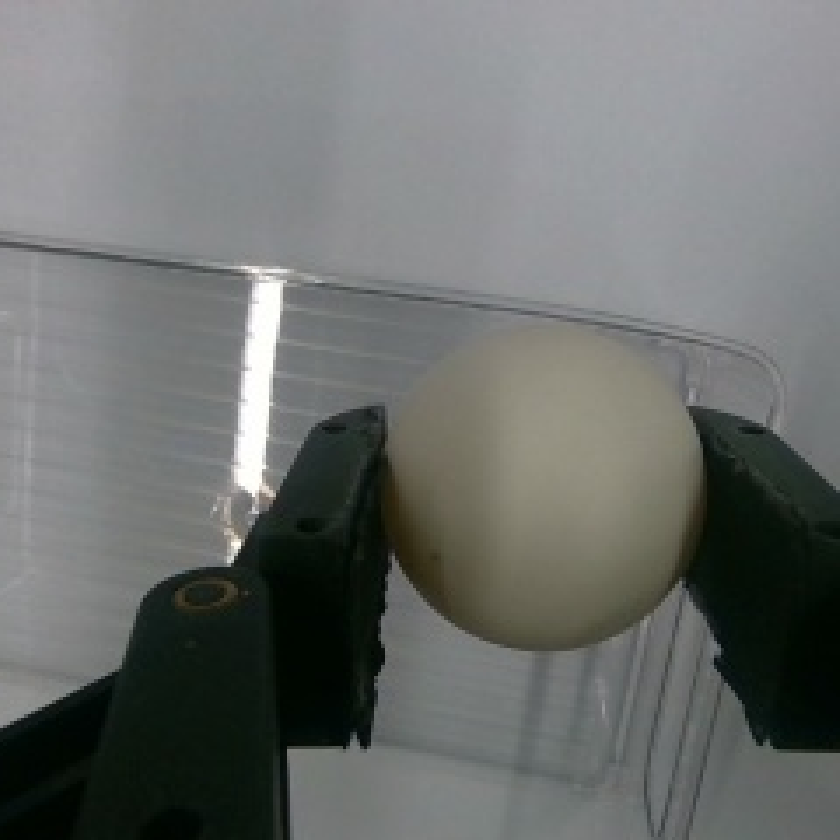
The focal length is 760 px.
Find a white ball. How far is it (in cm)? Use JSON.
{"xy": [544, 498], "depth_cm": 7.5}
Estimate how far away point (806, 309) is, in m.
0.22
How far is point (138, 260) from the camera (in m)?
0.24
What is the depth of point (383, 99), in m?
0.22
